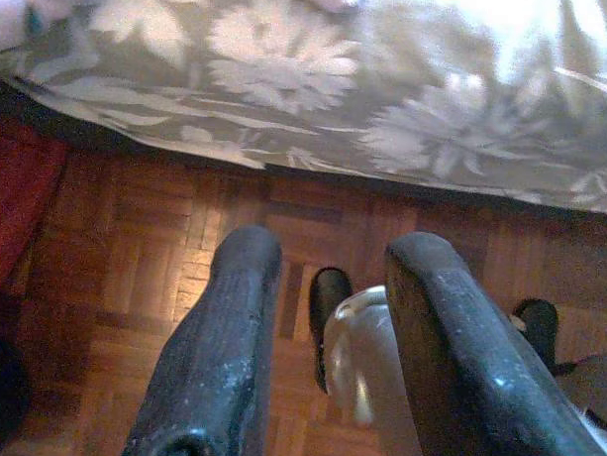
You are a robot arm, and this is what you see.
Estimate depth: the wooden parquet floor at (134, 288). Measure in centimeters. roughly 68.6 cm
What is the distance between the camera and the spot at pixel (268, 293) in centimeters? roughly 7.7 cm
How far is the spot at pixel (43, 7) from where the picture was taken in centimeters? roughly 26.6 cm
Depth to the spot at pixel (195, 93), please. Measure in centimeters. roughly 32.8 cm
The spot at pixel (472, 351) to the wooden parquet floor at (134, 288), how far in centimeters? roughly 71.0 cm
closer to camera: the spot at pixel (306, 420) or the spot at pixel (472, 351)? the spot at pixel (472, 351)
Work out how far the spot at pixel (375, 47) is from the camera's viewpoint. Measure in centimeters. roughly 27.4 cm
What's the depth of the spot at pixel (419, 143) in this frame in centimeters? roughly 37.4 cm
